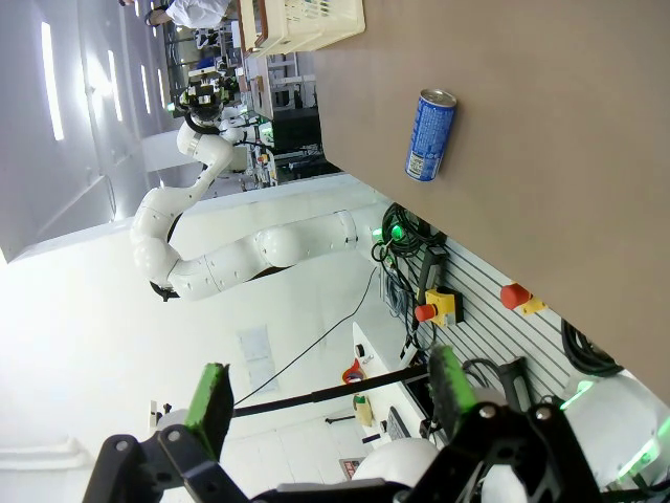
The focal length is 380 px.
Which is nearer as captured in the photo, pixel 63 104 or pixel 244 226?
pixel 244 226

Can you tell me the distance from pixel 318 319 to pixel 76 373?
1612mm

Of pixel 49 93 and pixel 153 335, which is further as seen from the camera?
pixel 49 93

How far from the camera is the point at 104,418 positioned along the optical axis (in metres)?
2.095

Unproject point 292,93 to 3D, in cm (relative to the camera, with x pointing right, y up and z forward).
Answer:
(-40.5, 162.2, 345.1)

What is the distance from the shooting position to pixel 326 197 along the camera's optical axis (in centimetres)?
198.8

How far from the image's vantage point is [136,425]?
86.23 inches

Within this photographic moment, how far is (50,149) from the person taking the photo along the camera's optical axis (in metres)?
2.320

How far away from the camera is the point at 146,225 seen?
2.937ft

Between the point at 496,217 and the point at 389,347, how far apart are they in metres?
0.801

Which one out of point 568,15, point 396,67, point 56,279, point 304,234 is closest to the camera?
point 568,15

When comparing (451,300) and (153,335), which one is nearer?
(451,300)

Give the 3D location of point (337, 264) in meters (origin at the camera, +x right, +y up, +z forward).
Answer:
(0.022, -0.031, 2.172)

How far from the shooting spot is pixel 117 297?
184.0 centimetres

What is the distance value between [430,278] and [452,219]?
1.107 ft

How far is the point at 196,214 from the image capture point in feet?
5.949

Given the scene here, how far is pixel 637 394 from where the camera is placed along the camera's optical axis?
0.359 meters

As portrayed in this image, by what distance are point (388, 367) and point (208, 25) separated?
3.209 metres

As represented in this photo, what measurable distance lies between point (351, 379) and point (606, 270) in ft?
4.040

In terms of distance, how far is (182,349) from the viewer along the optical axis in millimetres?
2075

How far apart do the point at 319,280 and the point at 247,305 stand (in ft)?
1.446

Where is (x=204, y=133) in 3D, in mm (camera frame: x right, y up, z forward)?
(-369, 358, 994)

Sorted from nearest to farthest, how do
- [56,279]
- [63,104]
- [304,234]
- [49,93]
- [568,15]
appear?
1. [568,15]
2. [304,234]
3. [56,279]
4. [49,93]
5. [63,104]
